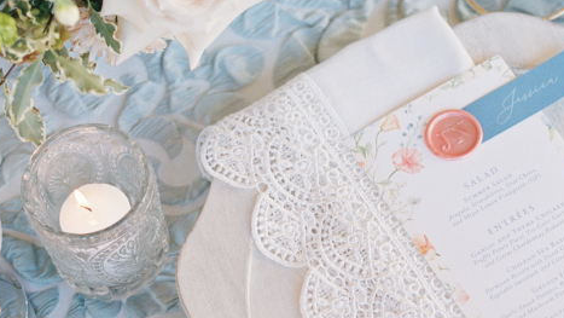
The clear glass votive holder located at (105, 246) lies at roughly 69.0 centimetres from the camera.
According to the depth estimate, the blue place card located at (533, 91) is 73.0 centimetres from the camera.
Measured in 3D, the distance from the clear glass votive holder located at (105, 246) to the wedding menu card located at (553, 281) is 21.8 centimetres.
